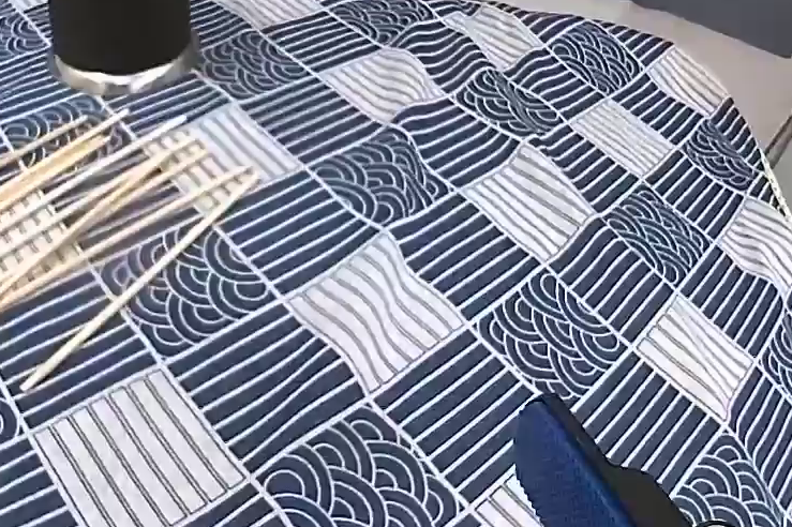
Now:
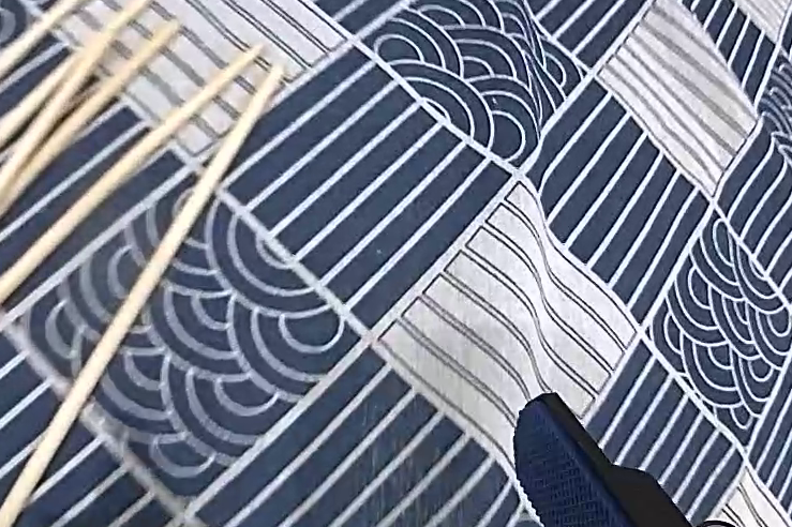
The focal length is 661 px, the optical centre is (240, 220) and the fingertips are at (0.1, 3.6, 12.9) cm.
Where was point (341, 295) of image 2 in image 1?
[270, 277]
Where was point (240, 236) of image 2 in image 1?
[221, 246]
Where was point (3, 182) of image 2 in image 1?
[101, 208]
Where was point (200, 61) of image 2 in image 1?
[216, 169]
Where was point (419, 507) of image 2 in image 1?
[293, 382]
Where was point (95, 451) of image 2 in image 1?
[122, 328]
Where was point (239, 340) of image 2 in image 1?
[210, 290]
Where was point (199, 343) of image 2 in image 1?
[189, 288]
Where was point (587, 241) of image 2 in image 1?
[433, 272]
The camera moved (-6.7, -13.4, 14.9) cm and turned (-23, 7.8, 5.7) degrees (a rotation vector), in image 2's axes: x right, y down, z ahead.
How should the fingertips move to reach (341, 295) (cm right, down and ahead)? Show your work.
Same point in image 1: (270, 277)
Lens distortion: small
With the camera's turn undone = (270, 277) rotated by (23, -7.8, -5.7) degrees = (170, 5)
Parallax in y = 5 - 295 = -290 px
Pixels from centre = 5 - 220 = -215 px
Depth = (focal length · move down - pixels from centre · move ahead) / parallax = (661 · (-13.4) - (-215) · 14.9) / (-290) = (-8857.4 - (-3203.5)) / (-290) = -5653.9 / (-290) = 19.5 cm
Right of the camera = (x - centre x) · depth / focal length = (341 - 240) · 19.5 / 661 = 3.0 cm
Down from the camera = (y - centre y) · depth / focal length = (295 - 220) · 19.5 / 661 = 2.2 cm
From the fingertips = (right, down, depth) - fingertips = (3.0, 2.2, 19.5) - (0.1, 3.6, 12.9) = (2.9, -1.4, 6.6) cm
Between the fingers? no
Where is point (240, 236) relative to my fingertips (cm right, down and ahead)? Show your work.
Same point in image 1: (221, 246)
Lens distortion: small
With the camera's turn undone = (221, 246) rotated by (23, -7.8, -5.7) degrees = (113, -25)
Parallax in y = -25 - 236 = -261 px
Pixels from centre = -25 - 220 = -245 px
Depth = (focal length · move down - pixels from centre · move ahead) / parallax = (661 · (-13.4) - (-245) · 14.9) / (-261) = (-8857.4 - (-3650.5)) / (-261) = -5206.9 / (-261) = 19.9 cm
Right of the camera = (x - centre x) · depth / focal length = (240 - 240) · 19.9 / 661 = 0.0 cm
Down from the camera = (y - centre y) · depth / focal length = (236 - 220) · 19.9 / 661 = 0.5 cm
From the fingertips = (right, down, depth) - fingertips = (0.0, 0.5, 19.9) - (0.1, 3.6, 12.9) = (-0.1, -3.1, 7.0) cm
Between the fingers? no
